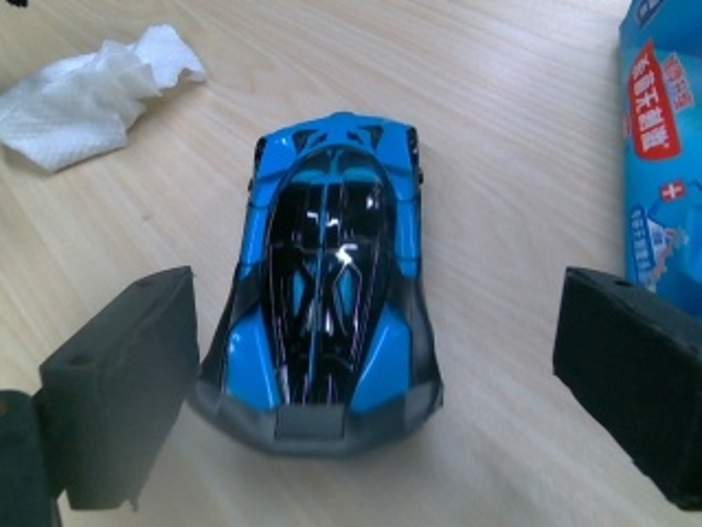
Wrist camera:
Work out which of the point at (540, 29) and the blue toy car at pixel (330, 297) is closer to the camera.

the blue toy car at pixel (330, 297)

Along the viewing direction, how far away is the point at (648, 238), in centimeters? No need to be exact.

16 cm

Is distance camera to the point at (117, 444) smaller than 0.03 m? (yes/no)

no

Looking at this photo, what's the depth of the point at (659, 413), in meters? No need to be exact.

0.07 m

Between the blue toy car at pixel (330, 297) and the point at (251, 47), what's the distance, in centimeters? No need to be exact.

21 cm

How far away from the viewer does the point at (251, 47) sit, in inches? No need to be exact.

11 in

